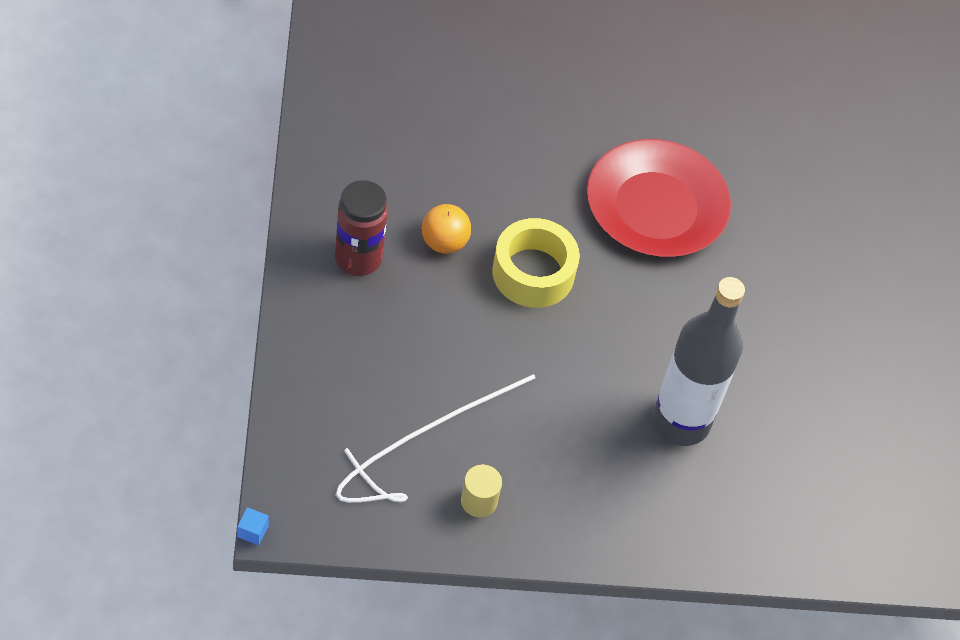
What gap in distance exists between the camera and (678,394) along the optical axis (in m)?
2.365

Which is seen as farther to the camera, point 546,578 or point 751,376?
point 751,376

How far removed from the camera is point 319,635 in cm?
294.3

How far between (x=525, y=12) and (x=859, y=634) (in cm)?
108.8

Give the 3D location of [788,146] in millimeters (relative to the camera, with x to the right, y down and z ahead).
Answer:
(430, -242, 2729)

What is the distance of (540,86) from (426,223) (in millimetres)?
325

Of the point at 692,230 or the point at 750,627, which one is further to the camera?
the point at 750,627

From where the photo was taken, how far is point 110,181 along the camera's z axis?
3352mm

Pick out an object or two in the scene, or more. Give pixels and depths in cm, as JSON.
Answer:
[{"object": "bottle", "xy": [700, 369], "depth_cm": 230.1}, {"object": "cylinder", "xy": [481, 490], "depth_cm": 233.0}]

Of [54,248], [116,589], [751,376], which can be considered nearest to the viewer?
[751,376]

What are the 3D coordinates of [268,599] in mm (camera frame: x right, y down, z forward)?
(-320, 423, 2966)

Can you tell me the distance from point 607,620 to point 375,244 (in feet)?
2.723

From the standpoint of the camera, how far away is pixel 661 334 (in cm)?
253.8

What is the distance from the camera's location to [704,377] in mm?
2312

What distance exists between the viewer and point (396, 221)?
8.503 feet

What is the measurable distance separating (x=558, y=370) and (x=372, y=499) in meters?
0.305

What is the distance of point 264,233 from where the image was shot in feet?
10.912

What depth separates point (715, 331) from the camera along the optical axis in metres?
2.267
